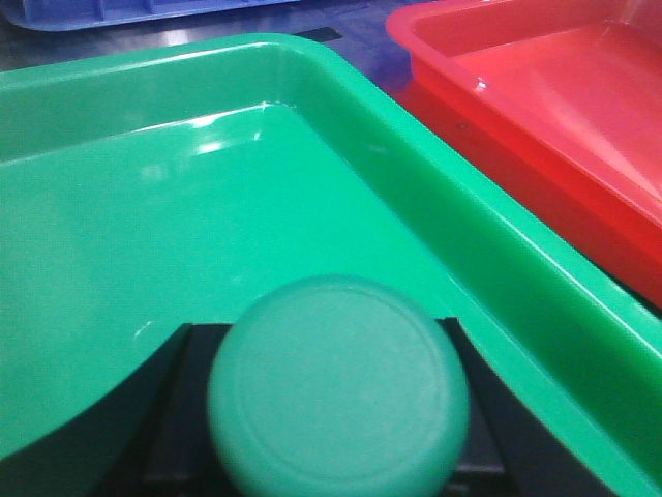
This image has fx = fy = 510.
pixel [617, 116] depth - 0.302 m
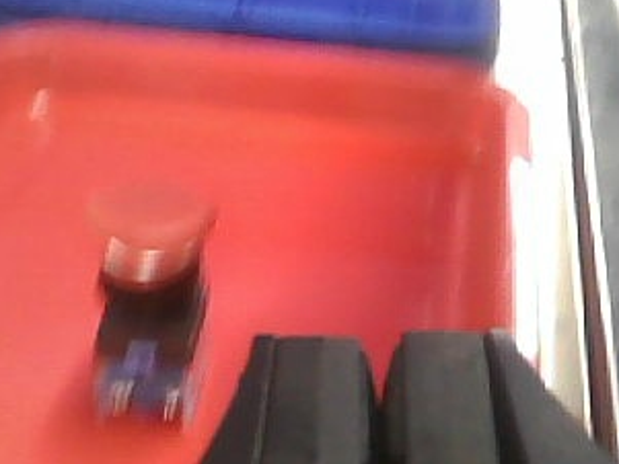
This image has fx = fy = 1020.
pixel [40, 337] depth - 0.362 m
